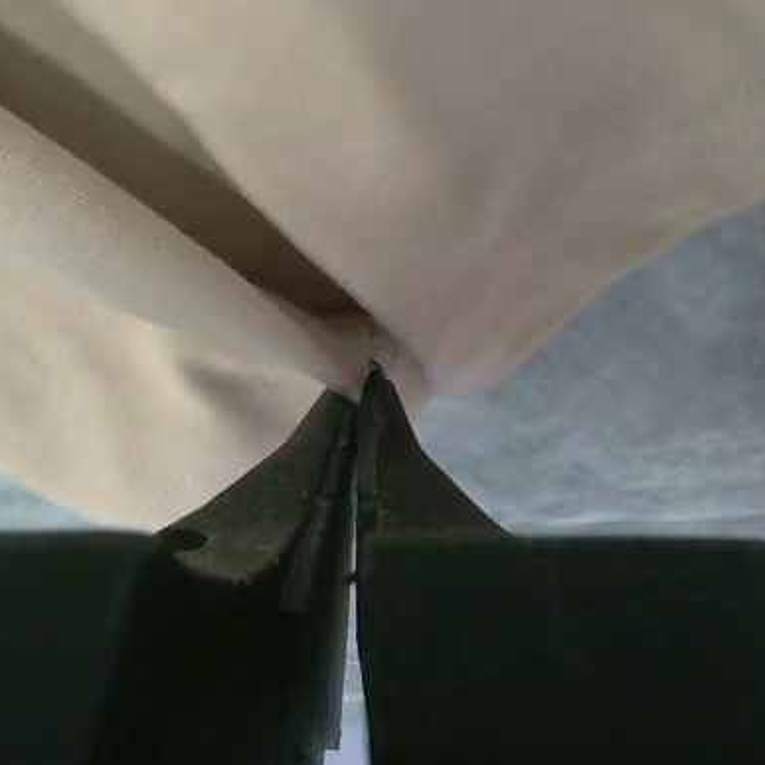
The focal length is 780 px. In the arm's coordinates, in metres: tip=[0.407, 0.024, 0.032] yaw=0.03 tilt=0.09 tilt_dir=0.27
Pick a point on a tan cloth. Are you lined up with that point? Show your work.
Tan cloth: at (117, 107)
Where the gripper would land: (359, 368)
Gap right in the image ≈ -0.033 m
Gap up in the image ≈ 0.056 m
Image right, in the arm's axes = (cos(yaw), sin(yaw)) = (cos(0.03), sin(0.03)) = (1.000, 0.030)
Image up, in the arm's axes = (-sin(yaw), cos(yaw)) = (-0.030, 1.000)
Move = gap right × image right + gap up × image up = -0.033 × (1.000, 0.030) + 0.056 × (-0.030, 1.000) = (-0.035, 0.055) m
Goal = tip + move = (0.407, 0.024) + (-0.035, 0.055) = (0.372, 0.079) m
Distance to move = √((-0.035)² + 0.055²) = 0.065 m
Lined up (within 0.02 m)? 0.065 ≥ 0.02, so no
